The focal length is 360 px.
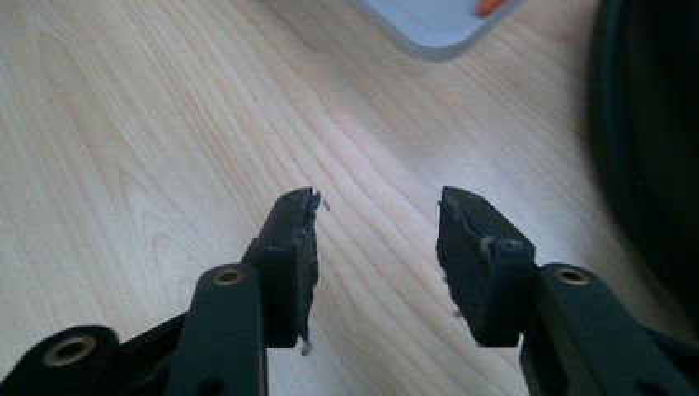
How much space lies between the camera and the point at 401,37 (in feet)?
0.588

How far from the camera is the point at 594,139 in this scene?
15.9 cm

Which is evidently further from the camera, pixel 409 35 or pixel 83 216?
pixel 83 216

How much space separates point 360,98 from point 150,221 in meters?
0.130

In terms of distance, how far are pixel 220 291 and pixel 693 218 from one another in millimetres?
171

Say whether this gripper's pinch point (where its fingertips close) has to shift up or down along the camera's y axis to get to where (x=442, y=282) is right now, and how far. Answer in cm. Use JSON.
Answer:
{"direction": "down", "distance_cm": 3.1}

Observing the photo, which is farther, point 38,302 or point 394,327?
point 38,302

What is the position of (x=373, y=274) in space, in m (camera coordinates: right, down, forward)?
(0.011, 0.035, 0.164)

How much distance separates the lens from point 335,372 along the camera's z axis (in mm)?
158

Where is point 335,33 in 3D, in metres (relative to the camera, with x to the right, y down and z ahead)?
(-0.007, -0.090, 0.197)

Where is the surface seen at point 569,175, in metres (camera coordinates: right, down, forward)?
(0.098, -0.010, 0.159)

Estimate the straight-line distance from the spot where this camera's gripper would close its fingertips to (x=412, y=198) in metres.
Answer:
0.061

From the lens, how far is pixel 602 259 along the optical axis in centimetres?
14.9

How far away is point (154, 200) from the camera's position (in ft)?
0.637

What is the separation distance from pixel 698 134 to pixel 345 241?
0.488 feet

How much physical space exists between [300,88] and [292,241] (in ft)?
0.449

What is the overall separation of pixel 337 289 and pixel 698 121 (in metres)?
0.162

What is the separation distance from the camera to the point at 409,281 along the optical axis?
0.527ft

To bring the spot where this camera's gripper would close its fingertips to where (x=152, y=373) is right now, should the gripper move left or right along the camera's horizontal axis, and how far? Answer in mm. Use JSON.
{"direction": "left", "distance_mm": 42}

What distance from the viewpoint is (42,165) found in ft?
0.703

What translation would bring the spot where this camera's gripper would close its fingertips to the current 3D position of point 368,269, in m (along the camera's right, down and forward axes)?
(0.000, 0.027, 0.053)

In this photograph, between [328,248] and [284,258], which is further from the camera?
[328,248]

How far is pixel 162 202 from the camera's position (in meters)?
0.193

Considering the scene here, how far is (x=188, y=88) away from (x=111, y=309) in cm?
12.7

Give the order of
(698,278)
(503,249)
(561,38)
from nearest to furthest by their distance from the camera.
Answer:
(503,249), (698,278), (561,38)

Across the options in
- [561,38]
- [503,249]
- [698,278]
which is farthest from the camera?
[561,38]

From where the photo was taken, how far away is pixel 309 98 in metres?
0.191
